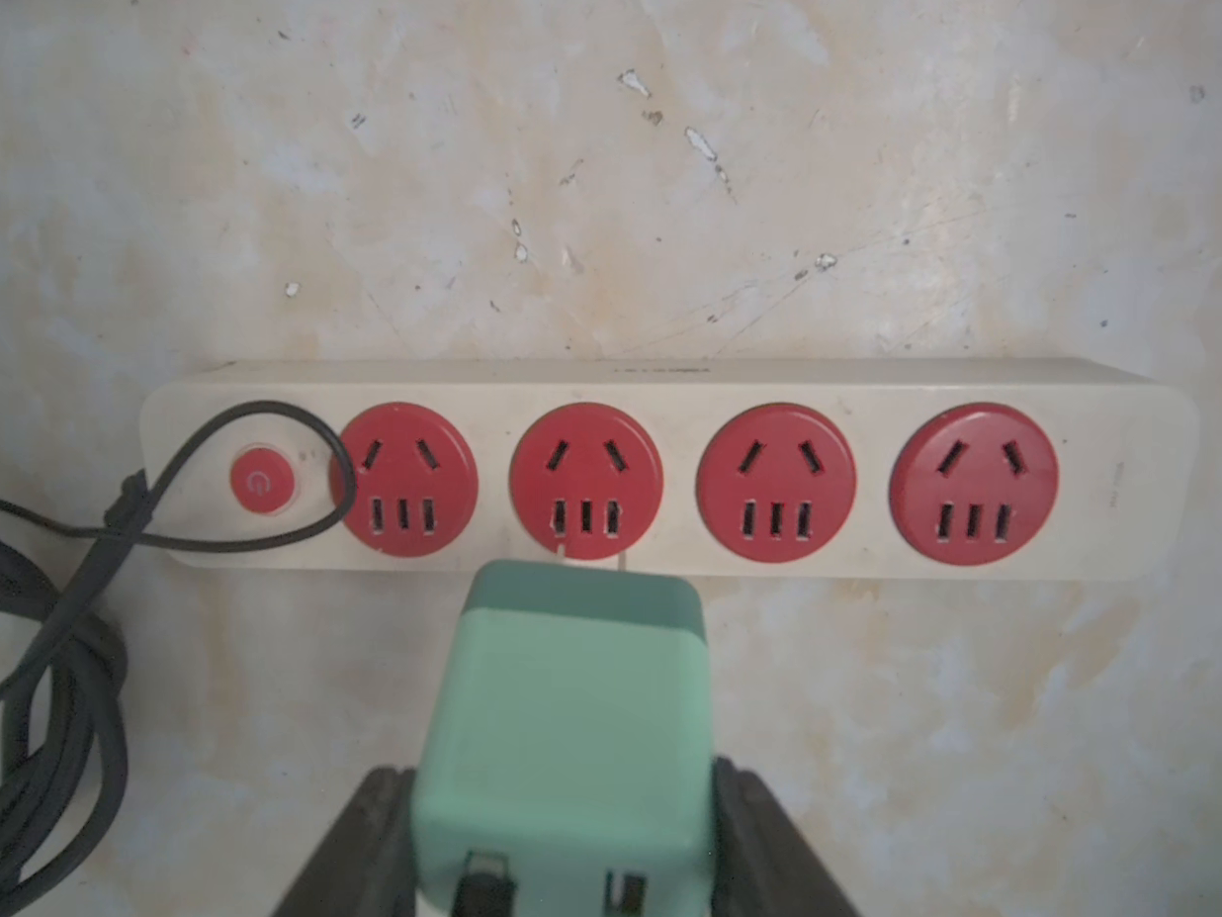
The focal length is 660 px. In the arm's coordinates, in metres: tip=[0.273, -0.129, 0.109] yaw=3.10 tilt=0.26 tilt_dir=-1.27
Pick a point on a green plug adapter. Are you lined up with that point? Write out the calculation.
Green plug adapter: at (563, 709)
Where the gripper would land: (540, 784)
Offset right in the image ≈ 0.003 m
Offset up in the image ≈ 0.013 m
Image right, in the arm's axes = (cos(yaw), sin(yaw)) = (cos(3.10), sin(3.10)) = (-0.999, 0.042)
Image up, in the arm's axes = (-sin(yaw), cos(yaw)) = (-0.042, -0.999)
Move = offset right × image right + offset up × image up = 0.003 × (-0.999, 0.042) + 0.013 × (-0.042, -0.999) = (-0.004, -0.013) m
Target = tip + move = (0.273, -0.129) + (-0.004, -0.013) = (0.269, -0.142) m
Length of the move = √((-0.004)² + (-0.013)²) = 0.014 m
Lined up (within 0.02 m)? 0.014 < 0.02, so yes
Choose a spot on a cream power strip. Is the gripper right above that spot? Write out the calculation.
Cream power strip: at (1112, 481)
Where the gripper would land: (540, 784)
Offset right in the image ≈ 0.125 m
Offset up in the image ≈ 0.020 m
Image right, in the arm's axes = (cos(yaw), sin(yaw)) = (cos(3.10), sin(3.10)) = (-0.999, 0.042)
Image up, in the arm's axes = (-sin(yaw), cos(yaw)) = (-0.042, -0.999)
Move = offset right × image right + offset up × image up = 0.125 × (-0.999, 0.042) + 0.020 × (-0.042, -0.999) = (-0.126, -0.015) m
Target = tip + move = (0.273, -0.129) + (-0.126, -0.015) = (0.147, -0.144) m
Length of the move = √((-0.126)² + (-0.015)²) = 0.127 m
Lined up (within 0.02 m)? 0.127 ≥ 0.02, so no
